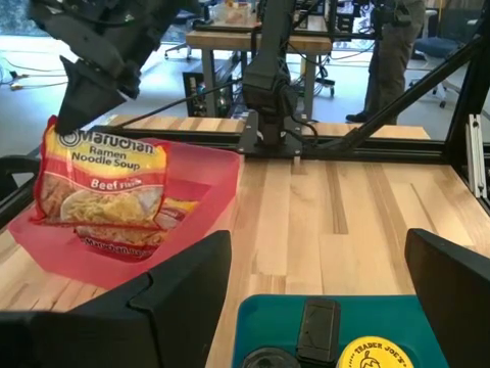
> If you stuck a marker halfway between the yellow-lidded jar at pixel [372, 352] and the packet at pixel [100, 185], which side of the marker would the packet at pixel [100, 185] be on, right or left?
left
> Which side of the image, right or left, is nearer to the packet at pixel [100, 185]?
left
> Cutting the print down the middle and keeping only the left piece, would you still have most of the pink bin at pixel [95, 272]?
yes
